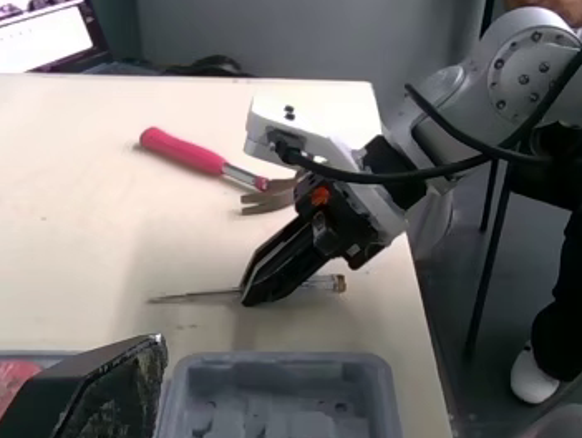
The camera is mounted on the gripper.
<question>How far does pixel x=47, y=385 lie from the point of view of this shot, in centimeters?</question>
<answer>7 centimeters</answer>
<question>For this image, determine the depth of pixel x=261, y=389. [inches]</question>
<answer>13 inches</answer>
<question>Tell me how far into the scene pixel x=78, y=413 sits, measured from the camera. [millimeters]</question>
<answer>70 millimeters</answer>
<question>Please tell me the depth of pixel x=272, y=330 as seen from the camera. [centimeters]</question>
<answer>40 centimeters</answer>
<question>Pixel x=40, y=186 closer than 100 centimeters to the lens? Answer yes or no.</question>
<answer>yes</answer>
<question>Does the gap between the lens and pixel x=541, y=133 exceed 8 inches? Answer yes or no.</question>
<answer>yes</answer>
